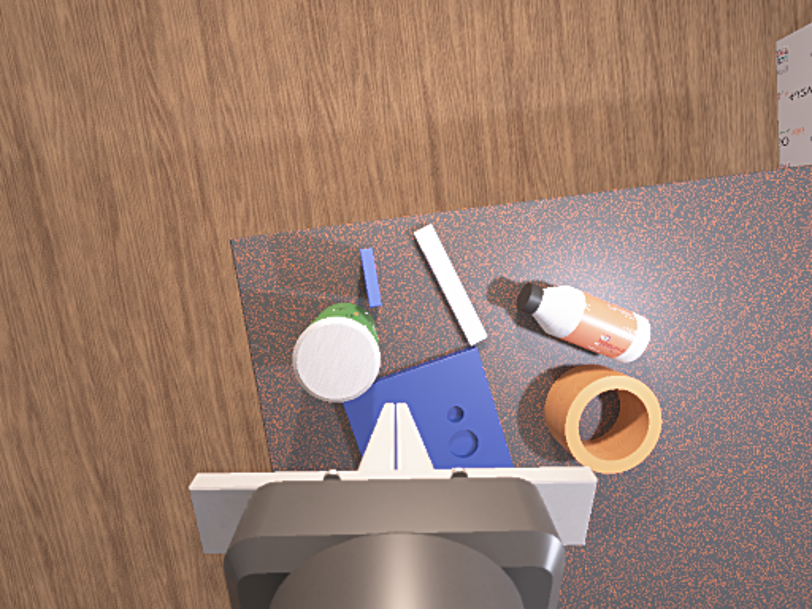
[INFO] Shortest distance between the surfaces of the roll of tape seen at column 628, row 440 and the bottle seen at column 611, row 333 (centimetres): 1.1
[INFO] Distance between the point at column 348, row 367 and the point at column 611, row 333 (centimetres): 26.2
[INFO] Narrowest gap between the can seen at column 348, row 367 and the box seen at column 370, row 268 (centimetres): 1.1
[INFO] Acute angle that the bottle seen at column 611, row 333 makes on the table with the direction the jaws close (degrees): 22
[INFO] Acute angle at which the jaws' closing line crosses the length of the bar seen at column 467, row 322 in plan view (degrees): 63
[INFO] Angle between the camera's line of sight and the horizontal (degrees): 82
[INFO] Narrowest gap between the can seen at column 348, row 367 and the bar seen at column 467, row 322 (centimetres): 7.9
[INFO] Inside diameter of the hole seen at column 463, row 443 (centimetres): 3.2
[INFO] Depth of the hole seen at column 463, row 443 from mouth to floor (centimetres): 0.6
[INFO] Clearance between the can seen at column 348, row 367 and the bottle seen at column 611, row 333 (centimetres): 14.5
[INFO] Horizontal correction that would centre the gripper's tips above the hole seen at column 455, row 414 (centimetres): 13.0
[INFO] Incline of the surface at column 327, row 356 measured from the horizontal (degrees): 0
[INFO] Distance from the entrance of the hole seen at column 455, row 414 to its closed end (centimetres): 0.8
